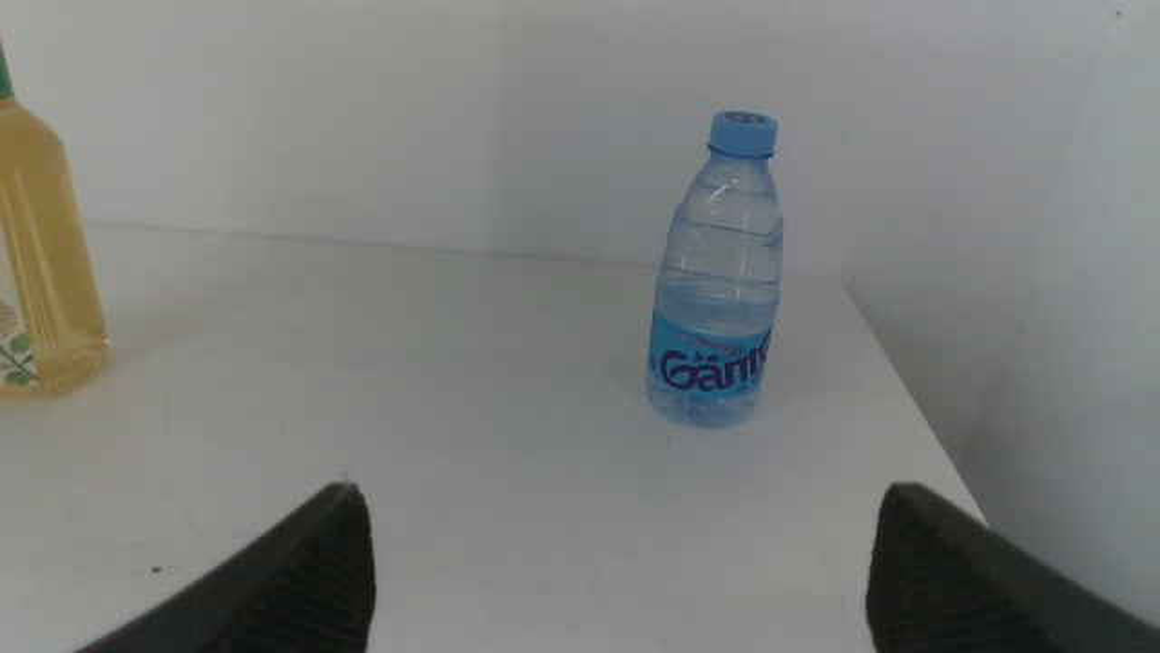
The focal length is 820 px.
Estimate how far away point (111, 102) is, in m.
0.58
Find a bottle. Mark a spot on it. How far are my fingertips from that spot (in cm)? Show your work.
Where the fingertips would meet: at (618, 552), depth: about 11.9 cm
Bottle: at (718, 280), depth: about 40.6 cm
Forward = object depth - fingertip depth = 40.6 - 11.9 = 28.7 cm
Right of the fingertips: about 6.7 cm
Down from the fingertips: about -5.7 cm
Distance = sqrt(forward^2 + right^2 + down^2) = sqrt(28.7^2 + 6.7^2 + (-5.7)^2) = 30.0 cm
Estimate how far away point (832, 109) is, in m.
0.57
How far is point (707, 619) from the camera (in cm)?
32.4
